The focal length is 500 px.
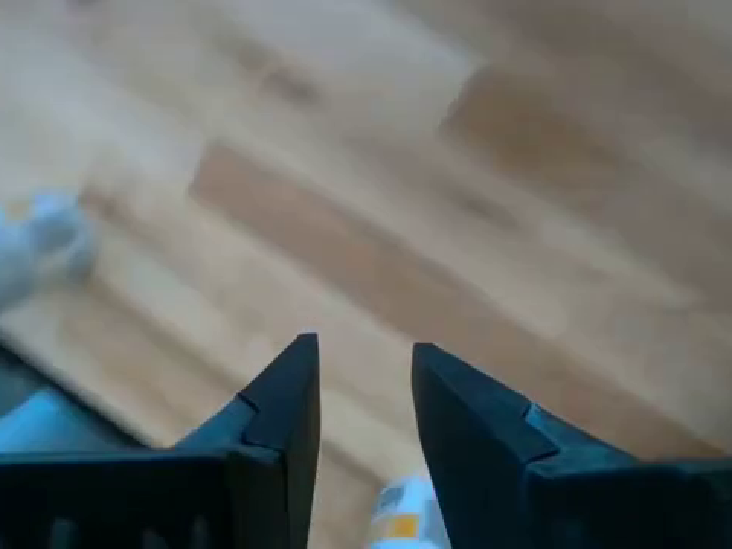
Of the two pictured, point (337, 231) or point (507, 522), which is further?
point (337, 231)

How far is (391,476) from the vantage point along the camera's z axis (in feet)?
0.987

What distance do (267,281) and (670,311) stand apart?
19.8 centimetres

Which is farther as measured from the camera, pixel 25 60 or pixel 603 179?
pixel 25 60

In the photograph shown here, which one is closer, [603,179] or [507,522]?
[507,522]

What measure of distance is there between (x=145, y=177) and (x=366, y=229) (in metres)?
0.133

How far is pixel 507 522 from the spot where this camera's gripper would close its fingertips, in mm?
49

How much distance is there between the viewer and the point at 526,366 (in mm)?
256

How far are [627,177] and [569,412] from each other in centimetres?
11.9

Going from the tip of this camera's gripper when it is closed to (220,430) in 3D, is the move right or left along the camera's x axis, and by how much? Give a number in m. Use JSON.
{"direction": "left", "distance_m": 0.022}

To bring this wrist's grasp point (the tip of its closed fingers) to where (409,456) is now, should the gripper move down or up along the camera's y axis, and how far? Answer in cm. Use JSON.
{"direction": "down", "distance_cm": 8.9}

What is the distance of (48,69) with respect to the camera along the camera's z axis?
267 millimetres

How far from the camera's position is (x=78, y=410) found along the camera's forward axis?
1.165ft

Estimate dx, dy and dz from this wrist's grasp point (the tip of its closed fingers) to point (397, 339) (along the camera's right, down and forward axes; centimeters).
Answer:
(1.4, 1.7, 16.0)

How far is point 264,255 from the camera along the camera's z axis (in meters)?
0.272

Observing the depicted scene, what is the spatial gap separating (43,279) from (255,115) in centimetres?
15.0

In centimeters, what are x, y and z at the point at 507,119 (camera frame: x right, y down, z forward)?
(6.1, -6.8, 22.0)

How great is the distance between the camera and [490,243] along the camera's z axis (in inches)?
9.44

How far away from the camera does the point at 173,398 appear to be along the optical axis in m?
0.325

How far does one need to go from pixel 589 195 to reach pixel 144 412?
0.308 meters

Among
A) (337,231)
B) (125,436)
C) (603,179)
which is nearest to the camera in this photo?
(603,179)

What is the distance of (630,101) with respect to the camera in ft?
0.678

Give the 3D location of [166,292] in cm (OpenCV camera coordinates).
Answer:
(-12.3, 1.1, 29.7)

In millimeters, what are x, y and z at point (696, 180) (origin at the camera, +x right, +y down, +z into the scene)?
(135, -39, 211)

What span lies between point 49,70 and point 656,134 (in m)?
0.310

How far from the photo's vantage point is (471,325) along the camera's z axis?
0.840 ft

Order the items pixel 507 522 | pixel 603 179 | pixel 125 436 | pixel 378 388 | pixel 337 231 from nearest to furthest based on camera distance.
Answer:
pixel 507 522 < pixel 603 179 < pixel 337 231 < pixel 378 388 < pixel 125 436
